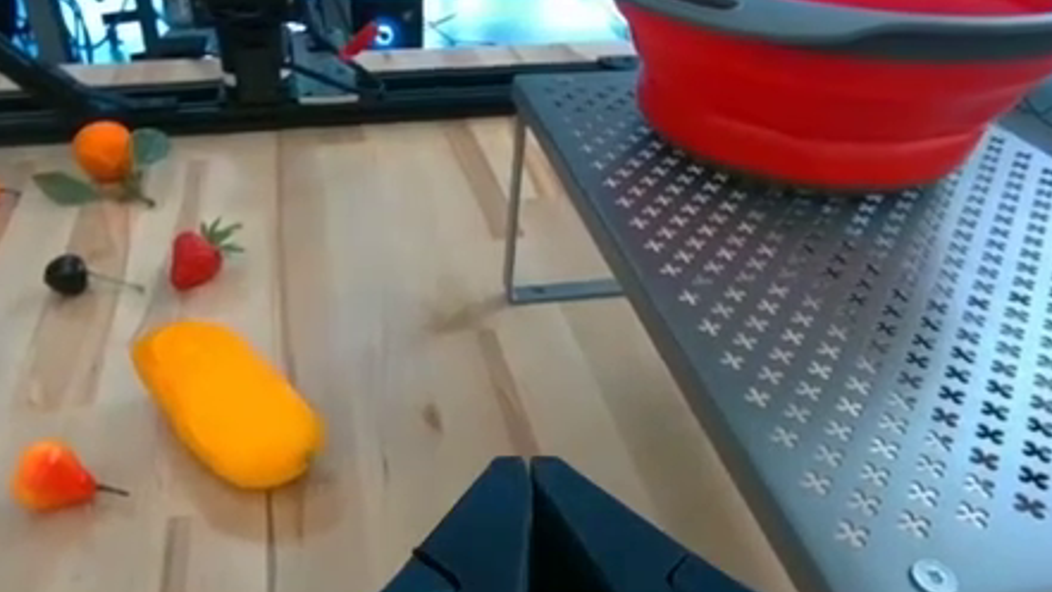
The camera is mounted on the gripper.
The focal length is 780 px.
1. Ignore everything else; how wide is the orange fruit at [103, 142]?
The orange fruit at [103, 142]: about 42mm.
2. how far between the red toy strawberry at [203, 242] and the orange fruit at [103, 142]
I'd say 156mm.
3. For the red toy strawberry at [203, 242] and the orange fruit at [103, 142], whose distance to the camera is larger?
The orange fruit sits farther back.
